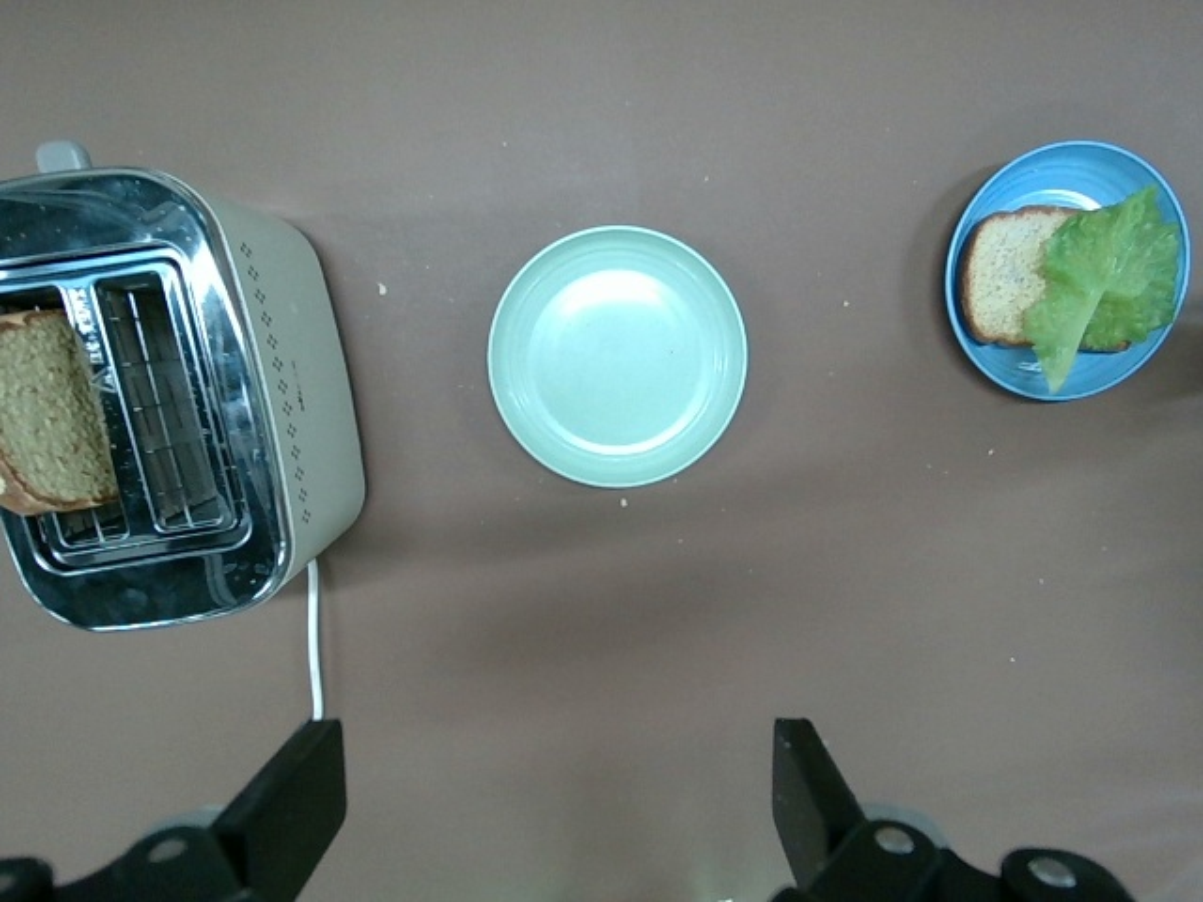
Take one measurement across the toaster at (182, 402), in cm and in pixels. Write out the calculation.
True size ≈ 24.0 cm
Edge pixels: (180, 182), (184, 621)
Apparent size = √((184 − 180)² + (621 − 182)²) = 439 px
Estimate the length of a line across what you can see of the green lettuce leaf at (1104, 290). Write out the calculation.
True size ≈ 11.0 cm
Edge pixels: (1064, 223), (1135, 343)
Apparent size = √((1135 − 1064)² + (343 − 223)²) = 139 px
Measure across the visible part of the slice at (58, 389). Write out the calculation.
True size ≈ 10.6 cm
Edge pixels: (58, 311), (58, 510)
Apparent size = 510 − 311 = 199 px
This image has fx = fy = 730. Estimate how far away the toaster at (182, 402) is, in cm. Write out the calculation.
Distance = focal length × true size ÷ apparent size = 730 × 24.0 ÷ 439 = 39.9 cm
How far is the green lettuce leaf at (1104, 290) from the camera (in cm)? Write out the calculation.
Distance = focal length × true size ÷ apparent size = 730 × 11.0 ÷ 139 = 57.8 cm
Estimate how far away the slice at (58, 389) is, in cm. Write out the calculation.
Distance = focal length × true size ÷ apparent size = 730 × 10.6 ÷ 199 = 38.9 cm
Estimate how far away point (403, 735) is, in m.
0.623
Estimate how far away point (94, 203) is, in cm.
36.8
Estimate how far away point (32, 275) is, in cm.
37.3
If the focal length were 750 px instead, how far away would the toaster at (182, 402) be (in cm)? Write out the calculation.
Distance = focal length × true size ÷ apparent size = 750 × 24.0 ÷ 439 = 41.0 cm
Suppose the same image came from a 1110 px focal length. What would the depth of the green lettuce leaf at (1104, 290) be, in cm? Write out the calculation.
Distance = focal length × true size ÷ apparent size = 1110 × 11.0 ÷ 139 = 87.8 cm
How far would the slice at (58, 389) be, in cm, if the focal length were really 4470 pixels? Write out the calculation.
Distance = focal length × true size ÷ apparent size = 4470 × 10.6 ÷ 199 = 238.1 cm
